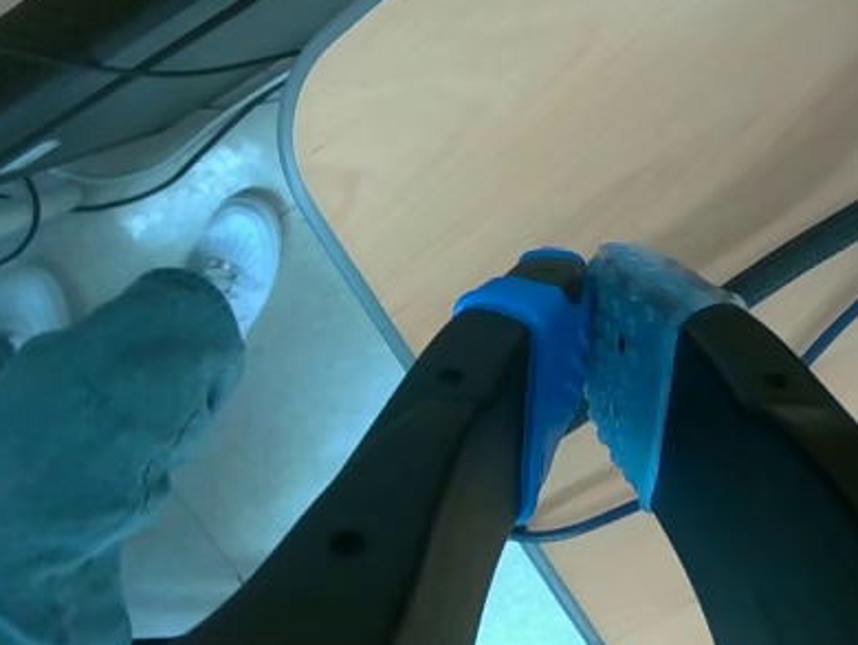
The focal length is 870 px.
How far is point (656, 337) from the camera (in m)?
0.11
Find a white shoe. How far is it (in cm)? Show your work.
Location: (234, 256)
Opposite edges: (220, 291), (272, 204)
Span in pixels = √((272 - 220)² + (291 - 204)²) = 101 px
True span ≈ 12.7 cm
Depth = focal length · true span / span in pixels = 870 · 12.7 / 101 = 109.4 cm
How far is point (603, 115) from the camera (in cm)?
34.9
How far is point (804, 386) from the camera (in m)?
0.09
